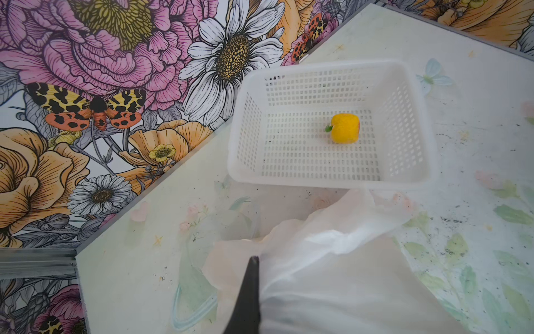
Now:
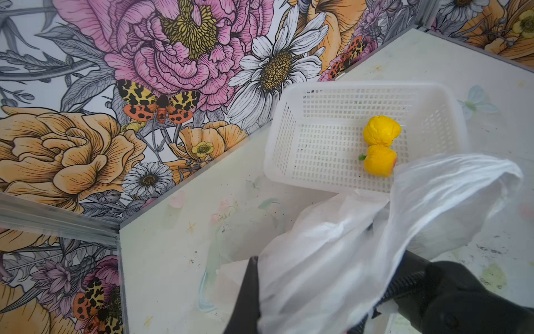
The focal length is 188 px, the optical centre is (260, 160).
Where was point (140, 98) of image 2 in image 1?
[66, 103]
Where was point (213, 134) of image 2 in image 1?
[171, 135]
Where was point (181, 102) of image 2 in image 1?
[123, 103]
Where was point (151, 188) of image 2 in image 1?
[107, 203]
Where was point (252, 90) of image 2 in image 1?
[209, 81]
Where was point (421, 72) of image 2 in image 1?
[382, 49]
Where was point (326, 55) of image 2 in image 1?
[286, 37]
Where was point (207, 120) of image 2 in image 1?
[161, 120]
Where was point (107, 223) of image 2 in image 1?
[59, 251]
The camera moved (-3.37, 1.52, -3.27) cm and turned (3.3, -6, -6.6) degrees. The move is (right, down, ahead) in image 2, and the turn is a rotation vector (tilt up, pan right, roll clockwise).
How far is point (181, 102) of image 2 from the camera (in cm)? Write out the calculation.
In image 1: (123, 103)
Lens distortion: small
With the camera's turn undone = (123, 103) rotated by (-3.3, 6, 6.6) degrees = (159, 105)
Shift in x = 159 - 181 = -22 px
Pixels from centre = 159 - 260 = -101 px
Depth = (focal length * move right - pixels from centre * move ahead) / shift = (188 * (-3.37) - (-101) * (-3.27)) / (-22) = (-633.56 - 330.27) / (-22) = -963.83 / (-22) = 43.8 cm
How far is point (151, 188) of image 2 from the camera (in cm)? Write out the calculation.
In image 1: (107, 203)
Lens distortion: small
With the camera's turn undone = (107, 203) rotated by (-3.3, 6, 6.6) degrees = (132, 195)
Shift in x = 132 - 151 = -19 px
Pixels from centre = 132 - 260 = -128 px
Depth = (focal length * move right - pixels from centre * move ahead) / shift = (188 * (-3.37) - (-128) * (-3.27)) / (-19) = (-633.56 - 418.56) / (-19) = -1052.12 / (-19) = 55.4 cm
